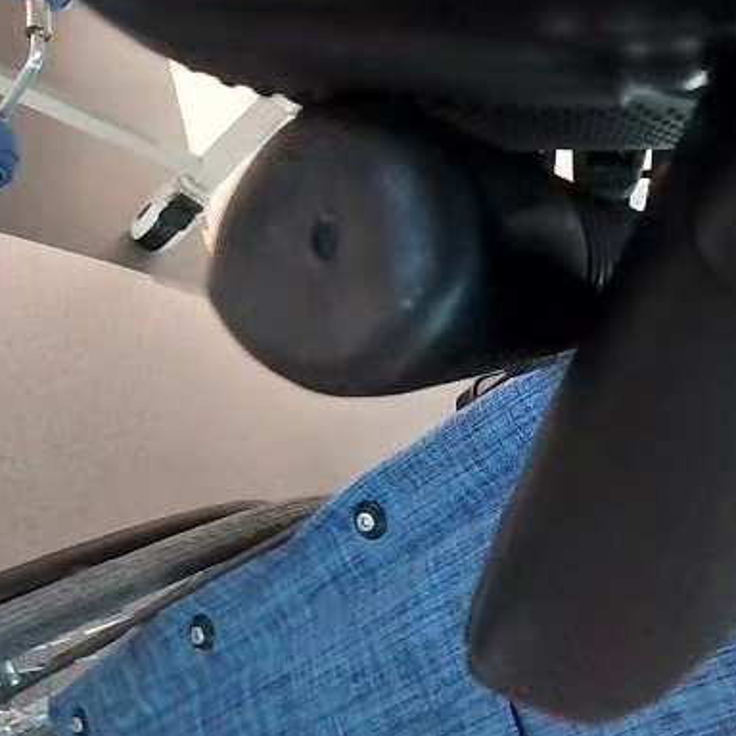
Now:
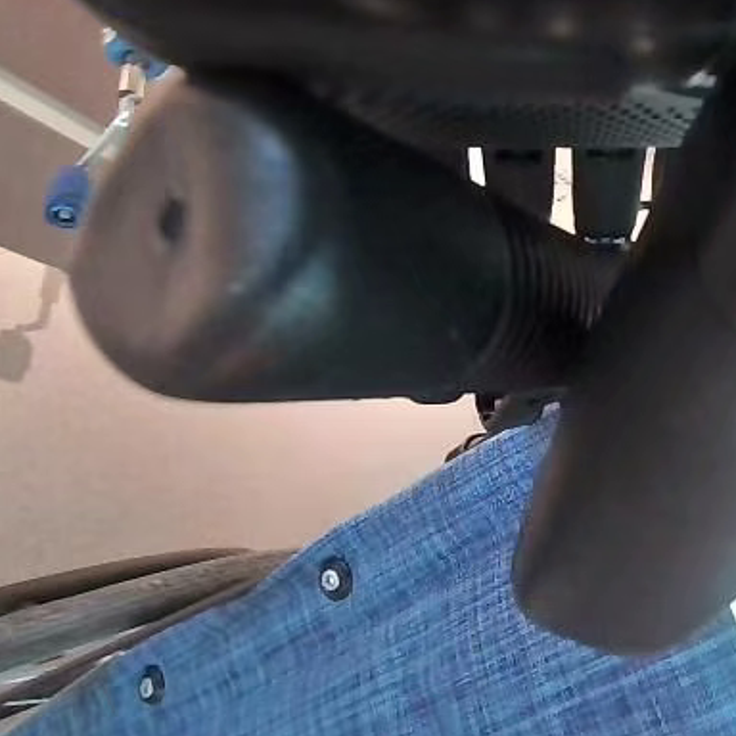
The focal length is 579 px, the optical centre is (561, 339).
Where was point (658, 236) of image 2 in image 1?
on the gripper
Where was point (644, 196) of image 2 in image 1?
hidden
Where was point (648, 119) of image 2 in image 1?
on the gripper
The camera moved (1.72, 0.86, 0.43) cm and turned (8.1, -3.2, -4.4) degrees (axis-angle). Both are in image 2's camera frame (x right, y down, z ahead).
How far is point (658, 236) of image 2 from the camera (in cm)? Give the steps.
Match in image 1: it moves with the camera, so can't triangulate
Estimated depth ≈ 5.4 cm
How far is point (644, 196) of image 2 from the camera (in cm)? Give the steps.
Match in image 1: hidden, so can't triangulate
Estimated depth ≈ 13.2 cm
